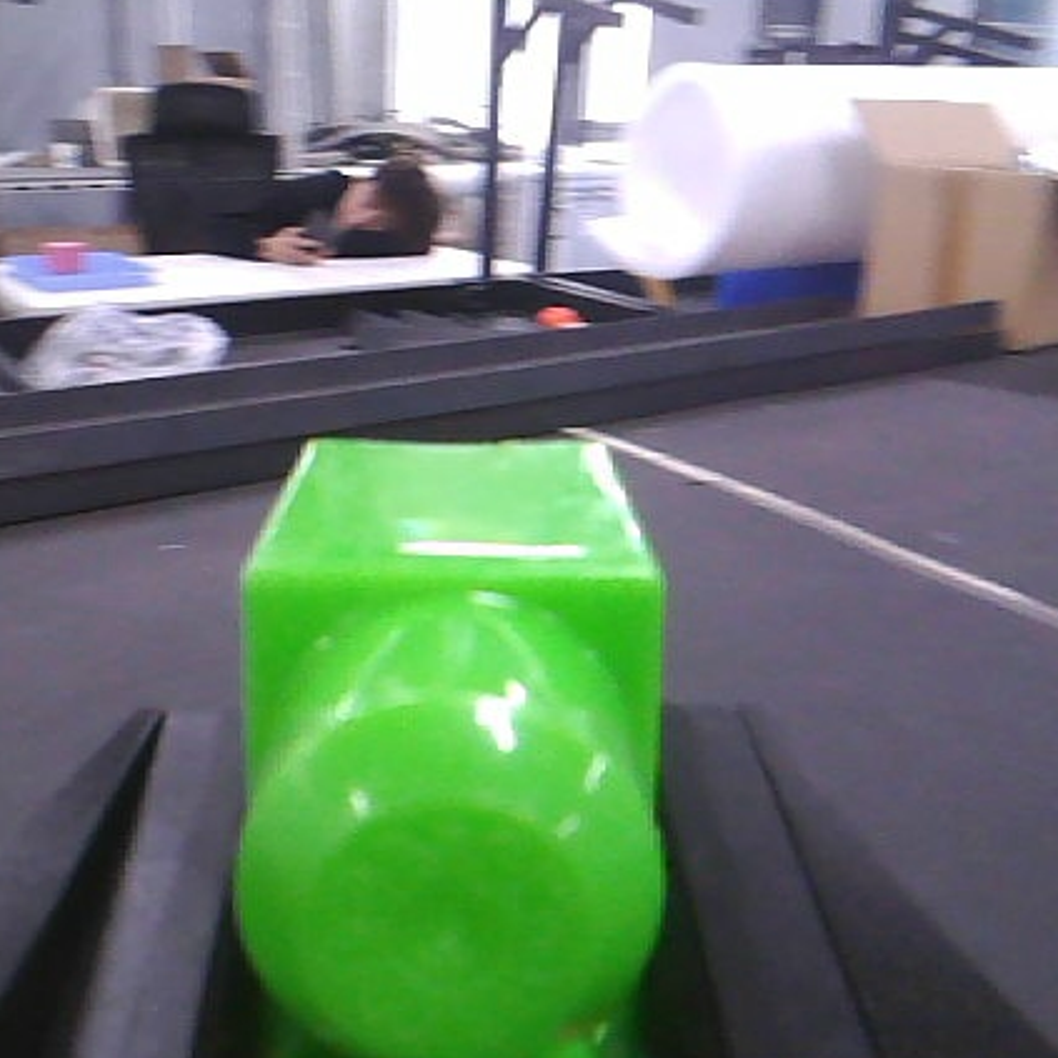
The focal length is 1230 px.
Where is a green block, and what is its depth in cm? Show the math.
Location: (453, 569)
Endpoints: (246, 765), (659, 765)
Size in the image = 659 - 246 = 413 px
True size ≈ 3.1 cm
Distance = focal length * true size / size in the image = 1230 * 3.1 / 413 = 9.2 cm
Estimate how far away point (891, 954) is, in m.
0.081
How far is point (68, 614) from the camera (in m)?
0.884
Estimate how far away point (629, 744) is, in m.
0.092
